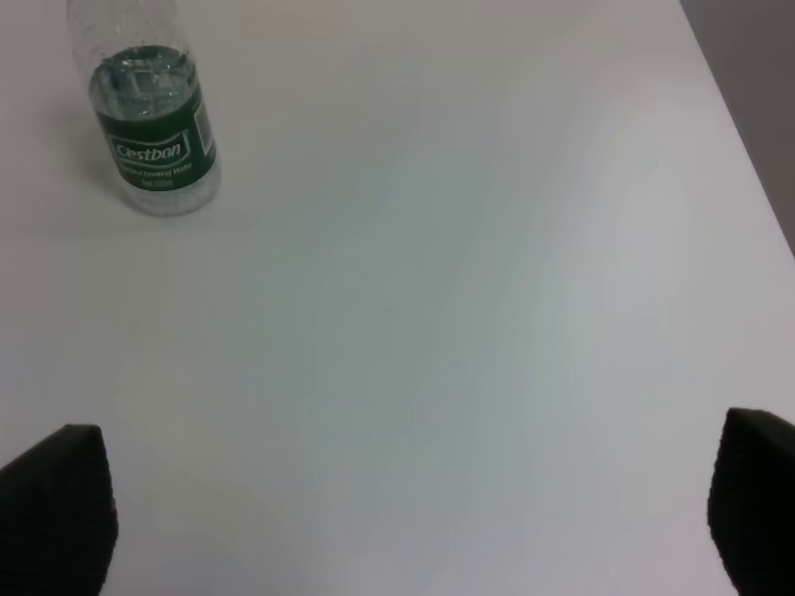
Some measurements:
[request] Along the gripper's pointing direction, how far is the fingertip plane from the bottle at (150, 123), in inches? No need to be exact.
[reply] The bottle at (150, 123): 11 in.
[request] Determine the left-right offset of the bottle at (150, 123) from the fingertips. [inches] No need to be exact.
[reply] Something like 5 in left.
